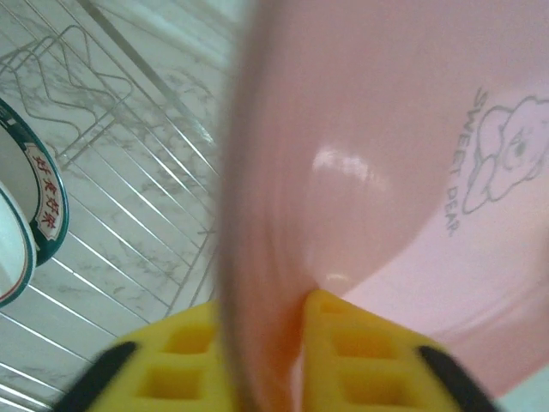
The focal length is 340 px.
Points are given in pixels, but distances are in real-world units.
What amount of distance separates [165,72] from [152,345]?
21.53 inches

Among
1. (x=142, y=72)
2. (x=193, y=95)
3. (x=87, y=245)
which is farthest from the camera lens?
(x=193, y=95)

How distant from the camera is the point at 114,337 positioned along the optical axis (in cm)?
36.8

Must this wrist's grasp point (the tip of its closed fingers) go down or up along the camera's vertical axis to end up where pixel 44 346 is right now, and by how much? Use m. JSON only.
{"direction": "down", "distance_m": 0.105}

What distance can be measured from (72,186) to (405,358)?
0.406 m

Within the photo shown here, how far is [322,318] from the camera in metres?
0.074

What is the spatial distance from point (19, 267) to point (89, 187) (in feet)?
0.641

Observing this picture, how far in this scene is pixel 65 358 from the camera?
1.072 ft

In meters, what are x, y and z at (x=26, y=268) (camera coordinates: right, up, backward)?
(-0.158, -0.041, -0.212)

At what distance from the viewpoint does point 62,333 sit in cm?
33.0

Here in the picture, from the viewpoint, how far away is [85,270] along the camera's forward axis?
1.190 feet

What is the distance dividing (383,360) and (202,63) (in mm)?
639

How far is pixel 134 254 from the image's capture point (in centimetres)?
41.2

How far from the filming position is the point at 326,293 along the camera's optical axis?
88 mm

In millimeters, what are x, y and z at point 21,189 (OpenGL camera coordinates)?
(-146, 9, -192)

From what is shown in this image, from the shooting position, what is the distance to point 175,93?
540mm

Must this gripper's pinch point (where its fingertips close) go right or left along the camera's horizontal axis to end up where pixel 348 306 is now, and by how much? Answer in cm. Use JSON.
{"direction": "right", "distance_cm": 1.7}

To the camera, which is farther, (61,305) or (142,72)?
(142,72)

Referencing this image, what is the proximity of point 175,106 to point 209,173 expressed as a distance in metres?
0.120

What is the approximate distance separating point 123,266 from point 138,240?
0.038m

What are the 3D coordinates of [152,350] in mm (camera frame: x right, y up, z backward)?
(-23, -27, -62)

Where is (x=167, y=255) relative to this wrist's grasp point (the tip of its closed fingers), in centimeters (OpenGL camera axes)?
(-14.2, -3.8, -35.4)

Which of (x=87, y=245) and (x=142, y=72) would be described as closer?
(x=87, y=245)

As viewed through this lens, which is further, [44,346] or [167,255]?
[167,255]

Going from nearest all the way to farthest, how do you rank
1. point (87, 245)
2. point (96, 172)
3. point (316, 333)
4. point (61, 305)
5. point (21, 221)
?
1. point (316, 333)
2. point (21, 221)
3. point (61, 305)
4. point (87, 245)
5. point (96, 172)

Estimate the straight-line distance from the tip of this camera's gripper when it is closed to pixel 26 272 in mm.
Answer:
200

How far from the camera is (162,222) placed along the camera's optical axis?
0.456m
